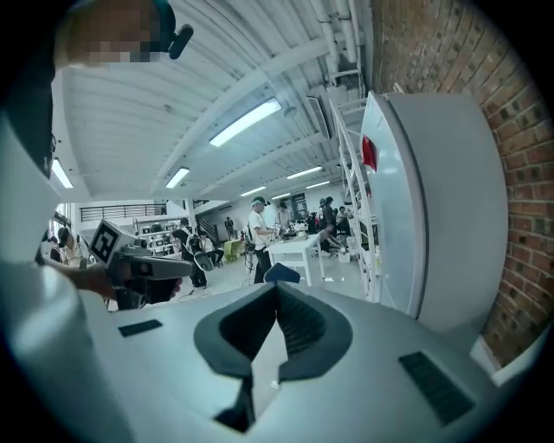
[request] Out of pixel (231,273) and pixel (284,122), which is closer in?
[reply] pixel (284,122)
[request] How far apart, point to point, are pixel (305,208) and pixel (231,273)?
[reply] 3.23 m
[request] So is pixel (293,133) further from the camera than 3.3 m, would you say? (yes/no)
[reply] no
